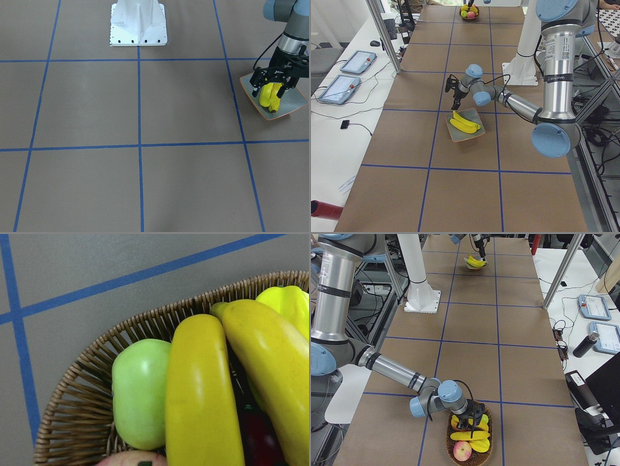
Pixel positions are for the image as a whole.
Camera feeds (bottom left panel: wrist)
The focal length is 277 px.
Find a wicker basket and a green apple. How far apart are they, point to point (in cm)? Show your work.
Wicker basket: at (86, 376), depth: about 22.1 cm
Green apple: at (140, 388), depth: about 18.0 cm
Difference across the image: about 5.0 cm
Depth difference = 22.1 - 18.0 = 4.1 cm
Distance = sqrt(difference across the image^2 + depth difference^2) = sqrt(5.0^2 + 4.1^2) = 6.5 cm
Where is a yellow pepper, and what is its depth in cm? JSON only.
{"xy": [302, 315], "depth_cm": 19.3}
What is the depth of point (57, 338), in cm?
25.9
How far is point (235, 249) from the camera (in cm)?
28.5
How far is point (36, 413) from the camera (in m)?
0.241
